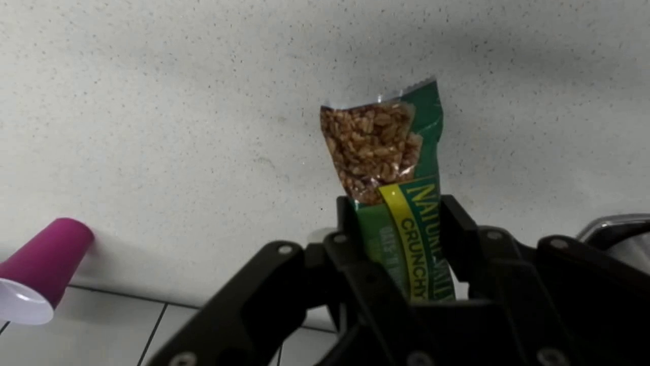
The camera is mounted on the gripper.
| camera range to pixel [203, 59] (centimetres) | 36.5 |
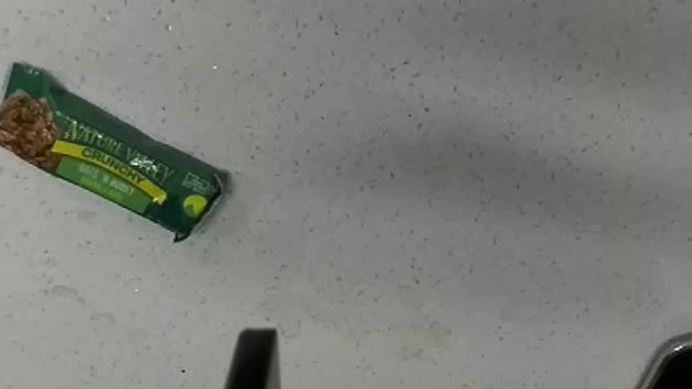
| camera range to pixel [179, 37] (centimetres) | 44.1 |
